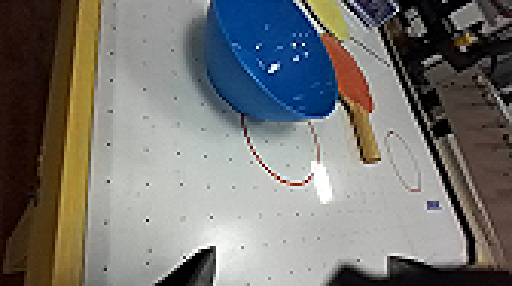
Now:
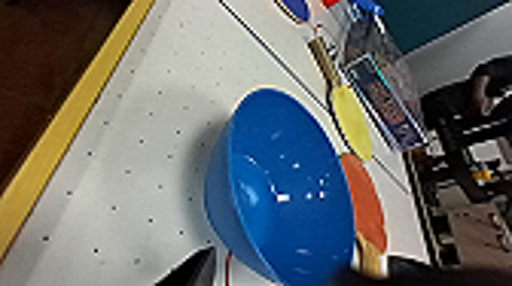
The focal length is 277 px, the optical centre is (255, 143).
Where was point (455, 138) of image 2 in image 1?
[435, 10]
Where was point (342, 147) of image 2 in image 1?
[319, 30]
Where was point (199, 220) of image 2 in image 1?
[211, 96]
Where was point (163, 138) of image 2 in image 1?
[161, 36]
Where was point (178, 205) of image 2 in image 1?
[191, 85]
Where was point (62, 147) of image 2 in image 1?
[93, 43]
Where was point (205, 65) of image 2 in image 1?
out of view
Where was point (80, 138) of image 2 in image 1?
[100, 41]
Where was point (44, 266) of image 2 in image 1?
[116, 128]
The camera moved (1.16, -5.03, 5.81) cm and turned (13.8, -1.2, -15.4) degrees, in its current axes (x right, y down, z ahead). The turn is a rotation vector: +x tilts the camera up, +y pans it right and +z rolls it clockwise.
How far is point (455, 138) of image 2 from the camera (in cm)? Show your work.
Match in image 1: (435, 10)
Lens distortion: small
With the camera's turn undone = (435, 10) rotated by (-13.8, 1.2, 15.4) degrees = (451, 132)
Shift in y = 132 − 138 = -6 px, too small to triangulate
Estimated depth ≈ 178.1 cm
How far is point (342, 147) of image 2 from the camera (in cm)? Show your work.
Match in image 1: (319, 30)
Lens distortion: small
With the camera's turn undone = (319, 30) rotated by (-13.8, 1.2, 15.4) degrees = (339, 121)
Shift in y = 121 − 147 = -26 px
Pixels from centre = 121 − 143 = -22 px
Depth = (focal length × move down − pixels from centre × move ahead) ÷ shift = (277 × (-5.03) − (-22) × 5.81) ÷ (-26) = (-1393.31 − (-127.82)) ÷ (-26) = -1265.49 ÷ (-26) = 48.7 cm
